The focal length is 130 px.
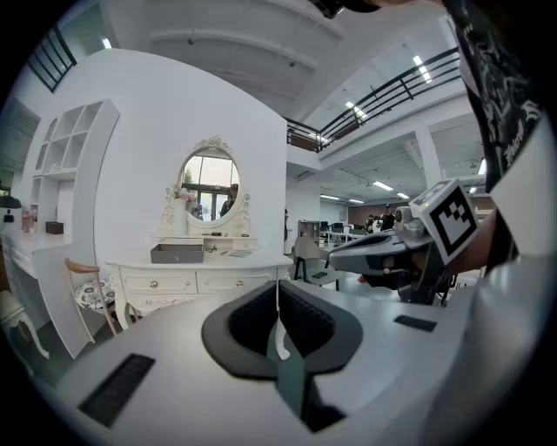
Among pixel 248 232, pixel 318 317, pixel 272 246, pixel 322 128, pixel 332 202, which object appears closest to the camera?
pixel 318 317

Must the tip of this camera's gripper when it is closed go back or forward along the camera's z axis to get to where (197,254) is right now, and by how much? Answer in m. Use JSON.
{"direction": "forward", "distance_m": 0.421}

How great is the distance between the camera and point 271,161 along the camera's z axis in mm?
1106

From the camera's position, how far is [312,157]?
3.233 m

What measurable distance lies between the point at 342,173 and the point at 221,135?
156.41 inches

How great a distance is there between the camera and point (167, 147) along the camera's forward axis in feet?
2.421

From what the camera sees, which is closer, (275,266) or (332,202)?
(275,266)

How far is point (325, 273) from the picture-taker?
127.7 centimetres

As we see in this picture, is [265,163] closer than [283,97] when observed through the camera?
Yes

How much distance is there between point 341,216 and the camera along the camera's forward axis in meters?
5.281

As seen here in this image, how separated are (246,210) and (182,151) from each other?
672mm

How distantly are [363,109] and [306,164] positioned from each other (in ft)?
6.495

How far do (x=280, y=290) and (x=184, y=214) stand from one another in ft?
2.970

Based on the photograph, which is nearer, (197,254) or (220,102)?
(197,254)

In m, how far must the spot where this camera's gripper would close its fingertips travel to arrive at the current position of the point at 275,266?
0.575

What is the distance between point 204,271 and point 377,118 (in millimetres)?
3208

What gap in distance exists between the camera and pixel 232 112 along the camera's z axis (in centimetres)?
91.8

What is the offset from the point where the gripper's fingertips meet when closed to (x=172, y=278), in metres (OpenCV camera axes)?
(-0.474, 0.208, 0.357)

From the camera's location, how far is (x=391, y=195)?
15.064ft

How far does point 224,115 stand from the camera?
34.99 inches

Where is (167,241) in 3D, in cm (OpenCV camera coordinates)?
(-58.5, 11.7, 57.8)

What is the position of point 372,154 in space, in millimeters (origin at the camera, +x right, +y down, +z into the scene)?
(2024, -1380, 2241)

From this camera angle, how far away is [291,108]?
9.864 feet

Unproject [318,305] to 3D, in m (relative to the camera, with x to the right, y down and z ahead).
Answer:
(0.025, 0.050, 0.067)

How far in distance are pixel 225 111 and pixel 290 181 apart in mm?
3623

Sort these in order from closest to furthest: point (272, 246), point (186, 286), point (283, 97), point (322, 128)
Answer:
point (186, 286) < point (272, 246) < point (283, 97) < point (322, 128)

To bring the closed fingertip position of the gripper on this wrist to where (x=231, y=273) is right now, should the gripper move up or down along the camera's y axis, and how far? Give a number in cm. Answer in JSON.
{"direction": "down", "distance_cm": 20.0}
